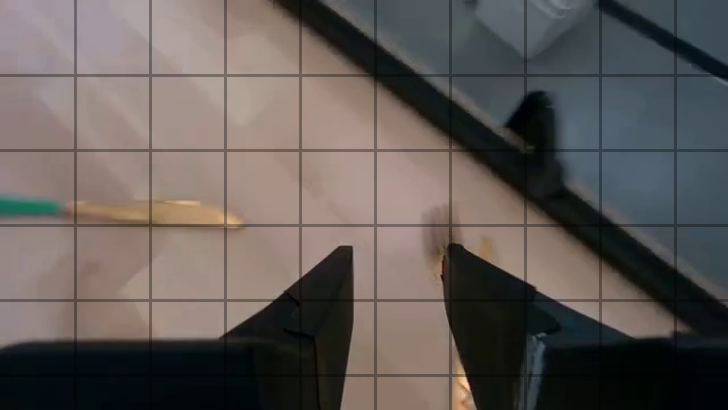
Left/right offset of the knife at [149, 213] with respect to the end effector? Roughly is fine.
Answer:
About 16cm to the left.
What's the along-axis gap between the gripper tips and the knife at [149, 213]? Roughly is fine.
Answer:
Roughly 15cm.
